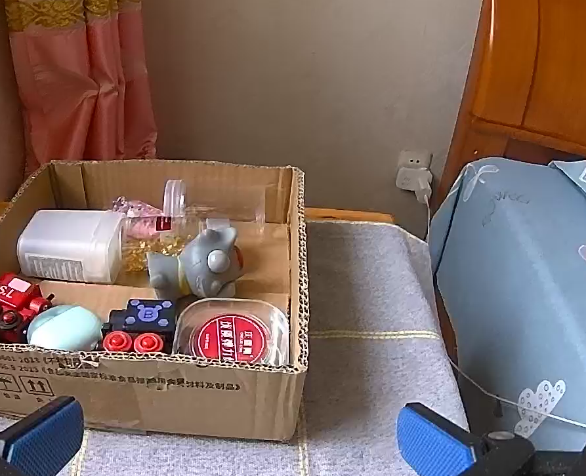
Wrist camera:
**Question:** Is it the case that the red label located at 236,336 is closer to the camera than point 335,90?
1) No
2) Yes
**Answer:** 2

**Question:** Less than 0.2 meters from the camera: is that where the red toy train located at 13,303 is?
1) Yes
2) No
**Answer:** 2

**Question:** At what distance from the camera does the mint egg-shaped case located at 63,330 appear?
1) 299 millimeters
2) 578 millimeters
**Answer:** 1

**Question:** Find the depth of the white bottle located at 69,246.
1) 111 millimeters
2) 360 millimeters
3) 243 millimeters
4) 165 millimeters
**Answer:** 2

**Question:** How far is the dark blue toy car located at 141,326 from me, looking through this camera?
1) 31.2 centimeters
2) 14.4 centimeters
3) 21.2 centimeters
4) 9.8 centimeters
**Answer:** 1

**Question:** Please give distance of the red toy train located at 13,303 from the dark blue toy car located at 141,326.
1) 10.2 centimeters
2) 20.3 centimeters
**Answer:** 1

